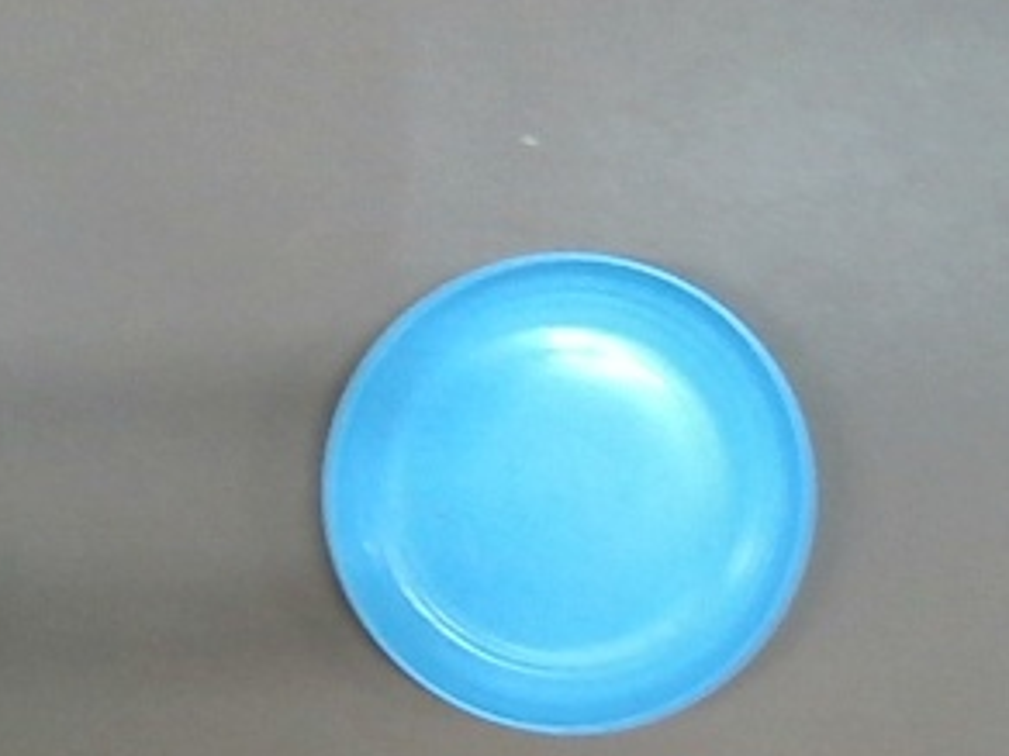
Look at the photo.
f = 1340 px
### Width of the light-blue plate at (x=571, y=457) please.
I'd estimate 20.1 centimeters.

